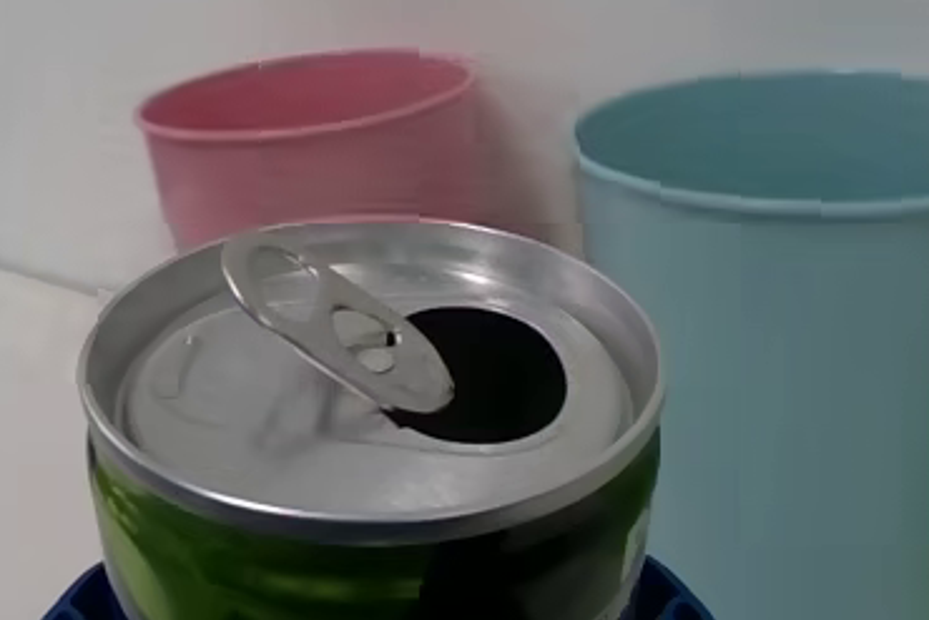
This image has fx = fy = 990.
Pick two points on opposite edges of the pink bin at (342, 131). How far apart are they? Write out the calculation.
Real size ~ 15.0 cm
Edge pixels: (150, 160), (475, 130)
Apparent size = sqrt((475 - 150)**2 + (160 - 130)**2) = 326 px
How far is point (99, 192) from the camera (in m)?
0.767
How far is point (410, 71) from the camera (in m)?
0.531
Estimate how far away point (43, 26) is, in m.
0.736
